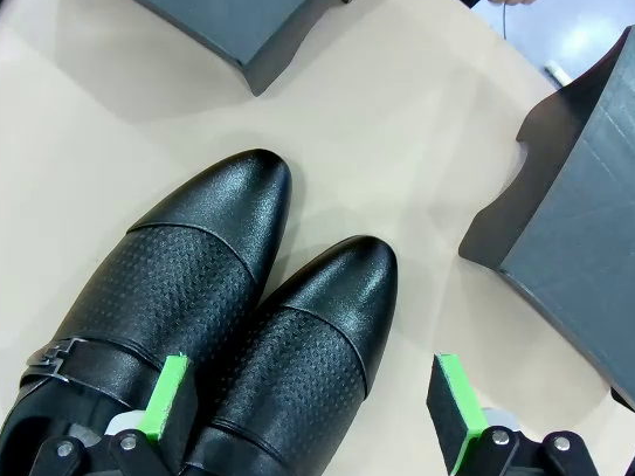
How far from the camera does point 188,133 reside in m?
0.26

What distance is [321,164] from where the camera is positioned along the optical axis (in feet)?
0.91

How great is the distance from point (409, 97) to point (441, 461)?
266 mm

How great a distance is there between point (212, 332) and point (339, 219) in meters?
0.12

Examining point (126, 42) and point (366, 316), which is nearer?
point (366, 316)

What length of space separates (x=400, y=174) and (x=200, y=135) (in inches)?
5.44

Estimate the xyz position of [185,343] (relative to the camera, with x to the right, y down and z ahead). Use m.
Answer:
(-0.060, 0.048, 0.182)

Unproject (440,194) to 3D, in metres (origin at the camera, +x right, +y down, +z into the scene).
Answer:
(0.088, -0.031, 0.293)

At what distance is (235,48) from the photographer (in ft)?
0.70

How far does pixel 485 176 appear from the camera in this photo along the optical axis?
30.5 cm

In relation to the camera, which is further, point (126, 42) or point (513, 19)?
point (513, 19)

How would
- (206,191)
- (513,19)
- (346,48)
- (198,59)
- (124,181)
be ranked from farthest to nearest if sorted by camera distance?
(513,19) > (346,48) > (198,59) > (124,181) > (206,191)

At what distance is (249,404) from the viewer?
0.589 feet

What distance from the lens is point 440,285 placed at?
0.925 feet

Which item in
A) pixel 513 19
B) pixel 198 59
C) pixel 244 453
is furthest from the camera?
pixel 513 19

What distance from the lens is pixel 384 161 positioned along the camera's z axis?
0.29 meters

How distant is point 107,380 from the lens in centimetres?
15.4

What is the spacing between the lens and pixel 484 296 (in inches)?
11.33

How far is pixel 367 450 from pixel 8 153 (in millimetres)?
320

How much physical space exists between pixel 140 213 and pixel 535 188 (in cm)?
25.0

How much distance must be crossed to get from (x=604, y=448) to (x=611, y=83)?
0.31 meters

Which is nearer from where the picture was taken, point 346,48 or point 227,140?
point 227,140

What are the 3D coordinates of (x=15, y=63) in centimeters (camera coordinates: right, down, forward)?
(-22.8, -13.5, 24.5)
